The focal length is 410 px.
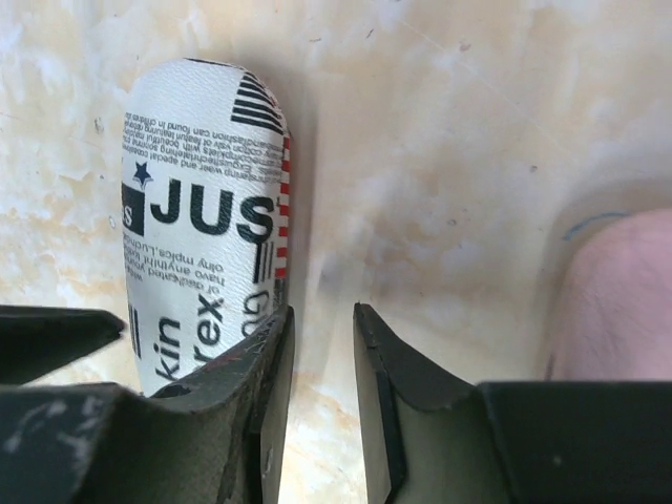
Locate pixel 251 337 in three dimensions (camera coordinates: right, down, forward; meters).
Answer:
(-0.022, 0.021, 0.108)

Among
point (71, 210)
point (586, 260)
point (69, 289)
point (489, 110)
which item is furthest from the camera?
point (69, 289)

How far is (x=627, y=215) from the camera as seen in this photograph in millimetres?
113

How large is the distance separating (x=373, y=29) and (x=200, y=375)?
11.2 centimetres

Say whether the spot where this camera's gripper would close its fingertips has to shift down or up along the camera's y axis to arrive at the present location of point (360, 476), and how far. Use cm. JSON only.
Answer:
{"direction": "down", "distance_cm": 7.9}

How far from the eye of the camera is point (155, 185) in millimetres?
135

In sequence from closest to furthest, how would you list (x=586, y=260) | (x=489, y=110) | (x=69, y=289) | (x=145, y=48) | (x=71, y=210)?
1. (x=586, y=260)
2. (x=489, y=110)
3. (x=145, y=48)
4. (x=71, y=210)
5. (x=69, y=289)

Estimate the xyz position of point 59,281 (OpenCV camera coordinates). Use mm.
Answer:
(-166, 16, 244)

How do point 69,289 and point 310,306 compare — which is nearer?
point 310,306

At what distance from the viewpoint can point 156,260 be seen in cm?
14.4

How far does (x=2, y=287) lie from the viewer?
0.903ft

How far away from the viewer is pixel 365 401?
3.94 inches

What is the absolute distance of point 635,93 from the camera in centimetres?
10.5

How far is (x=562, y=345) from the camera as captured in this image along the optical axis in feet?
0.340

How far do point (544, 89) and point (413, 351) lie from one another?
81 mm

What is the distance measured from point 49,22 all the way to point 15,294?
6.97 inches

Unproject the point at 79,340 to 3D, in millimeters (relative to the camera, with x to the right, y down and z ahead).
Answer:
(-88, 29, 140)

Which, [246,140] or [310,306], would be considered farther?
[310,306]

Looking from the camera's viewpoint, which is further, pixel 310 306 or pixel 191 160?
pixel 310 306

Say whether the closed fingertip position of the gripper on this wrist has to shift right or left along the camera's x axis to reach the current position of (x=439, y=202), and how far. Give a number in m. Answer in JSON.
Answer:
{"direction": "right", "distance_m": 0.038}

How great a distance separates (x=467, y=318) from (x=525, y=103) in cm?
7.0

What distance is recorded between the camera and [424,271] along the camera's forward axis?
144 mm

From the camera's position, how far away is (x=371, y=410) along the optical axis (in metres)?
0.087

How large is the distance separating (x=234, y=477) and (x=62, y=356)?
111mm

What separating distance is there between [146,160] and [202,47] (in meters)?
0.054

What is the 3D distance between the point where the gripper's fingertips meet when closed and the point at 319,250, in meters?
0.025

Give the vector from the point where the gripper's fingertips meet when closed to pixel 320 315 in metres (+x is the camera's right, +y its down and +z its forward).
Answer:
(-0.002, 0.004, 0.019)
